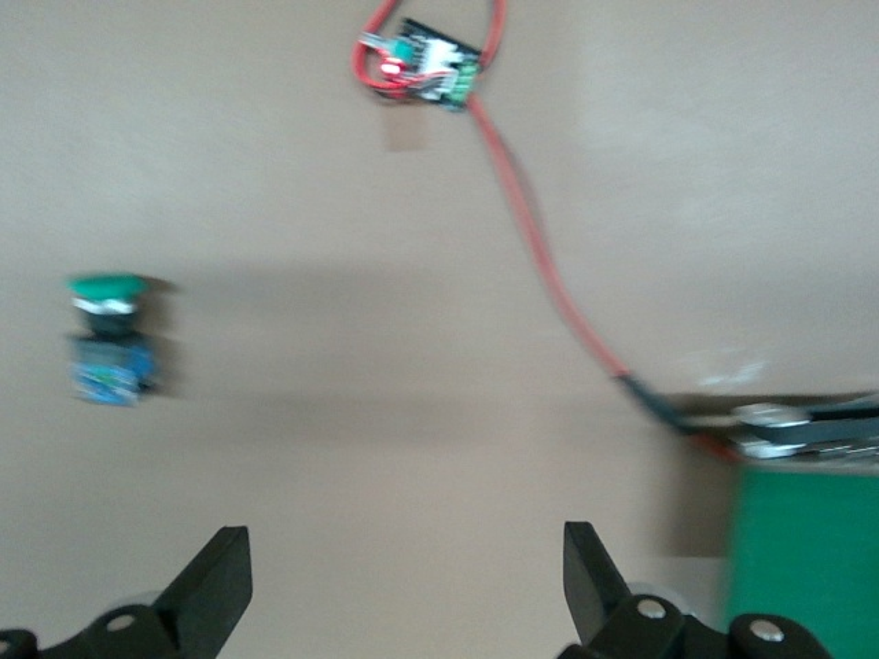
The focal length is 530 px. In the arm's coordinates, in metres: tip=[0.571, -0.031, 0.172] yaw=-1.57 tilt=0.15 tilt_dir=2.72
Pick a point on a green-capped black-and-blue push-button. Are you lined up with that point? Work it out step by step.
Green-capped black-and-blue push-button: pixel (109, 339)
Where the gripper would land: (445, 368)
Error right in the image ≈ -0.204 m
Error up in the image ≈ 0.027 m
Image right, in the arm's axes = (cos(yaw), sin(yaw)) = (cos(-1.57), sin(-1.57)) = (0.001, -1.000)
Image up, in the arm's axes = (-sin(yaw), cos(yaw)) = (1.000, 0.001)
Move = error right · image right + error up · image up = -0.204 · (0.001, -1.000) + 0.027 · (1.000, 0.001) = (0.027, 0.204) m
Target = tip + move = (0.571, -0.031) + (0.027, 0.204) = (0.598, 0.173) m
Distance to move = √(0.027² + 0.204²) = 0.206 m
Lined up (within 0.02 m)? 0.206 ≥ 0.02, so no
